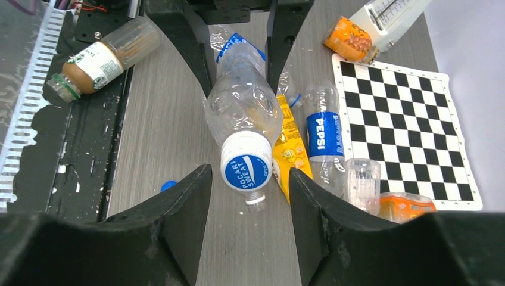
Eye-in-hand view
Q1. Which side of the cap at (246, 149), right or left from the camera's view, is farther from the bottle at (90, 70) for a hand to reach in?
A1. Right.

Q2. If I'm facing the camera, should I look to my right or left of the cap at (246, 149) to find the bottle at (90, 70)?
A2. Right.

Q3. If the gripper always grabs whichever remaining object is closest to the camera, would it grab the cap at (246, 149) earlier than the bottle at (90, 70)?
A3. Yes.

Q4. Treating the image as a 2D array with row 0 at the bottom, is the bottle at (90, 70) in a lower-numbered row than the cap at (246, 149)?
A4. No.

